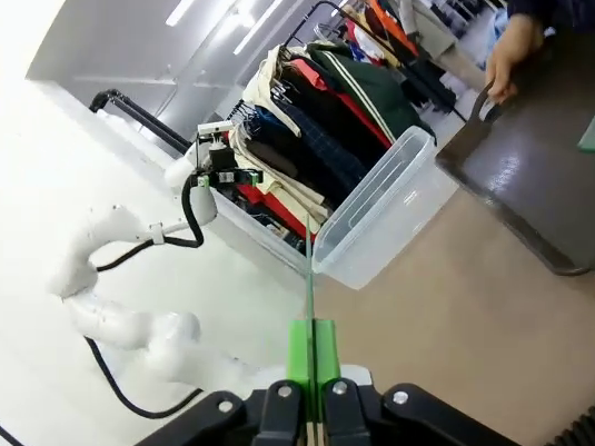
Give me the depth of pixel (478, 271). Give it in centimetres. Use a full sentence. Along the camera's viewing axis, pixel (478, 271) is 46.9 cm out.
How far off is pixel (547, 116) from whoever took this picture? Give it in centimetres. Use a full sentence. The depth of pixel (547, 116) is 43.6 cm.
depth check: pixel (261, 258) vs pixel (407, 303), which is farther
Use a full sentence. Of the pair pixel (261, 258) and pixel (407, 303), the one farther out is pixel (261, 258).
Is pixel (237, 112) less than 100 cm away from where the picture was taken? no
How far is pixel (582, 221) beyond pixel (201, 429) as seen from the camera? Give it in centimetres. Use a full sentence. In this image, pixel (582, 221) is behind pixel (201, 429) by roughly 20.7 cm.
distance from pixel (478, 271) to pixel (407, 303)? Give it in centimetres. Use a full sentence. distance from pixel (478, 271) to pixel (407, 303) is roughly 13.6 cm
